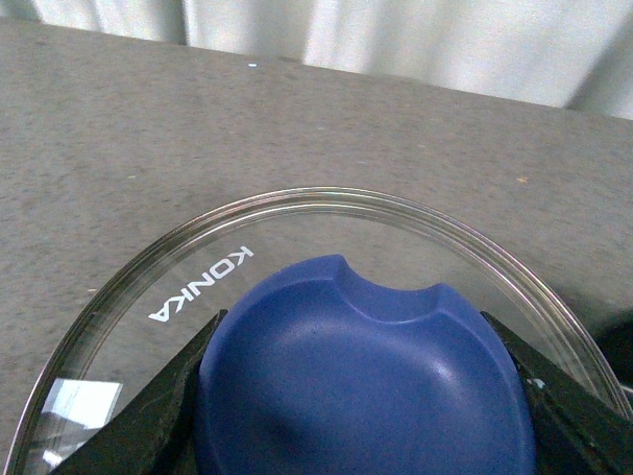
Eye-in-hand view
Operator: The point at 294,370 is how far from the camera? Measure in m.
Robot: 0.084 meters
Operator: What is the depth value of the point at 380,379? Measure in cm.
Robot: 8.4 centimeters
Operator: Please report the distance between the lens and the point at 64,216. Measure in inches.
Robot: 12.2 inches
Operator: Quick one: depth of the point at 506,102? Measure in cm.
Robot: 44.4 centimeters
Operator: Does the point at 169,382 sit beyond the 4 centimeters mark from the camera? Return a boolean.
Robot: True
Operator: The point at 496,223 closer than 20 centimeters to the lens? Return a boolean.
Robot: False
